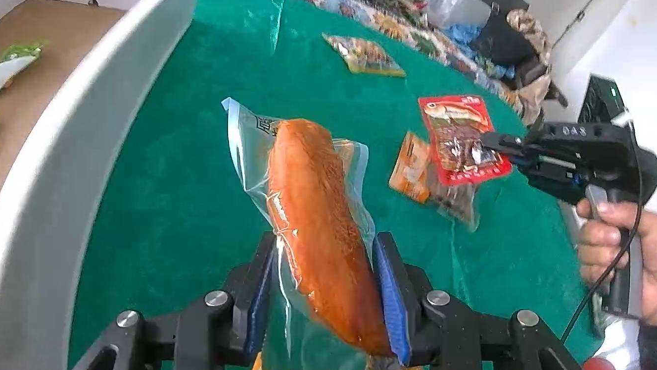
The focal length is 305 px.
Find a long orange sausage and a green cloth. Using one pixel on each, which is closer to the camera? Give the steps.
Long orange sausage: pixel (317, 218), depth ~ 10.5 cm
Green cloth: pixel (174, 168), depth ~ 23.1 cm
Compare the depths: 10.5 < 23.1
Answer: long orange sausage
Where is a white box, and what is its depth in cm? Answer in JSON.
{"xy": [75, 119], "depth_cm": 12.1}
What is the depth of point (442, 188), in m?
0.357
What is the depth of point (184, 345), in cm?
5.4
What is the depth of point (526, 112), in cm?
123.6
